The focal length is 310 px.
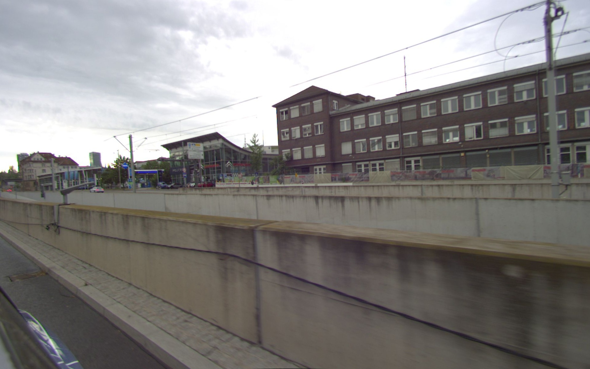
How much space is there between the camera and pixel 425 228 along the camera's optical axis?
10668 millimetres

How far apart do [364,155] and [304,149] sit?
1157cm

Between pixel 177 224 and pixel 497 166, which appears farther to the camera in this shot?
pixel 497 166

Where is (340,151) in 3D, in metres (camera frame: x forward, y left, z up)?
(52.35, -8.51, 5.37)

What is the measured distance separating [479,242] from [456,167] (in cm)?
3149

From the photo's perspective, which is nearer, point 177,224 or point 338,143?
point 177,224

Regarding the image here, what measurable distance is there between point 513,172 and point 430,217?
3074 cm

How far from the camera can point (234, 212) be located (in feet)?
57.9

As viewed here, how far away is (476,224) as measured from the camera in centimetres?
965

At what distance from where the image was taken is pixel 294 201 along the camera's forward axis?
14.5m

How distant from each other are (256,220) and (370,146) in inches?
1425

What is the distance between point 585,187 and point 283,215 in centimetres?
1507

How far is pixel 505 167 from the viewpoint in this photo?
34366 millimetres

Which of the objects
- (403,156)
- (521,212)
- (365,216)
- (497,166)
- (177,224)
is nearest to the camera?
(521,212)

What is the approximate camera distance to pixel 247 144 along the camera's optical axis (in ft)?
242

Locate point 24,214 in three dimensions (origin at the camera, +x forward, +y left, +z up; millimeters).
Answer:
(9628, 8360, -938)

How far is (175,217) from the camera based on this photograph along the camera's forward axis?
22148 millimetres

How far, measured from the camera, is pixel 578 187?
50.9ft

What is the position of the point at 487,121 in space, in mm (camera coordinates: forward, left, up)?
(38236, -24575, 7529)

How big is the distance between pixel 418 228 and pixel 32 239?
1199cm

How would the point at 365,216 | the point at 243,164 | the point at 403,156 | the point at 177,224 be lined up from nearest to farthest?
the point at 365,216
the point at 177,224
the point at 403,156
the point at 243,164

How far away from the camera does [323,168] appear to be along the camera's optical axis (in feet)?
176

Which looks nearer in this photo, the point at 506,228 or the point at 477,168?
the point at 506,228
